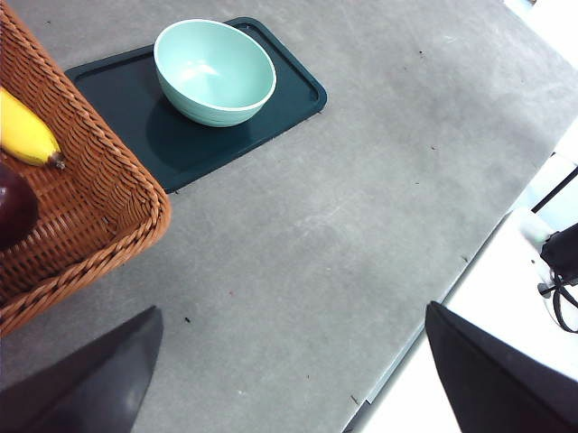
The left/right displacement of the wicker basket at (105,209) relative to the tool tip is 0.160 m to the left.
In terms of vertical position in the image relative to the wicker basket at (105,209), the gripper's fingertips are further down.
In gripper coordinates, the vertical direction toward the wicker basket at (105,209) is down.
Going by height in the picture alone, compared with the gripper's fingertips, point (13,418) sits lower.
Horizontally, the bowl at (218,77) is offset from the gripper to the left.
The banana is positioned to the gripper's left.
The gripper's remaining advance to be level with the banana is 0.210 m.
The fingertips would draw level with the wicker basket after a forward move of 0.219 m.
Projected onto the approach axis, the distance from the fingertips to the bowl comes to 0.390 m.
